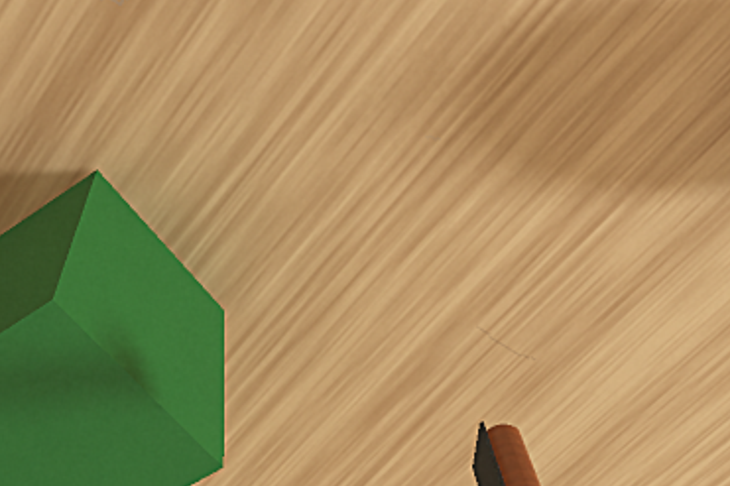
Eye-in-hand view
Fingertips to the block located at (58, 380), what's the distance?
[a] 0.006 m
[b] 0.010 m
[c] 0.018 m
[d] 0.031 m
[d]
